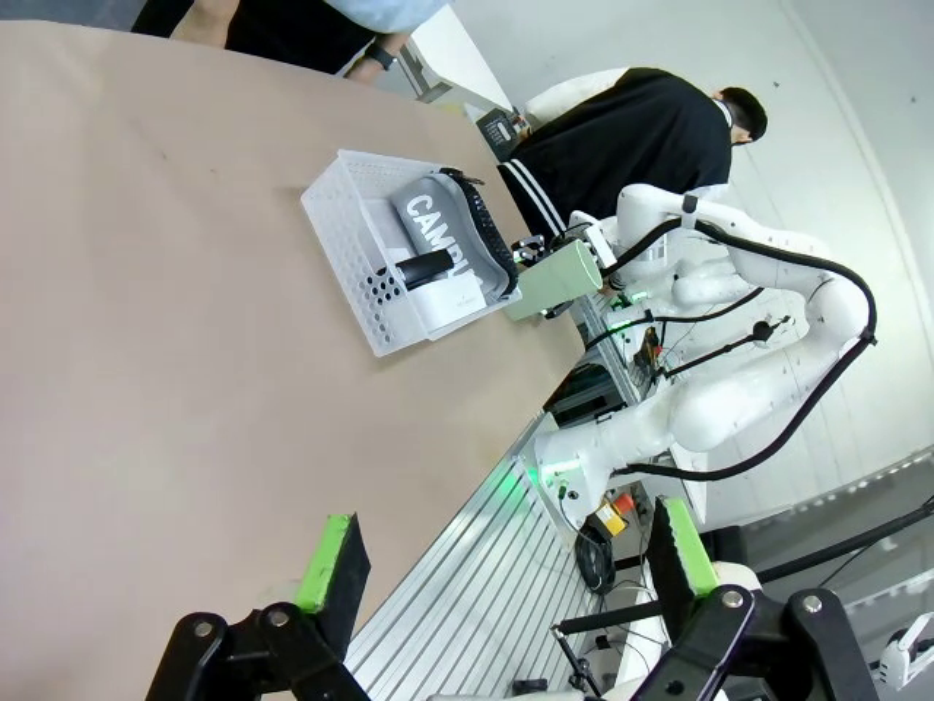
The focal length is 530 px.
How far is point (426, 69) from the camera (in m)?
1.120
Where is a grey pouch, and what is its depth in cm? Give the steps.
Pixel: (442, 211)
Edges: (427, 175), (491, 303)
Apparent size = sqrt((491 - 427)^2 + (303 - 175)^2) = 143 px
True size ≈ 18.7 cm
Distance from the camera = focal length * true size / apparent size = 530 * 18.7 / 143 = 69.3 cm
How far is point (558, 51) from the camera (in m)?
2.671
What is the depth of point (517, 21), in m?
2.668
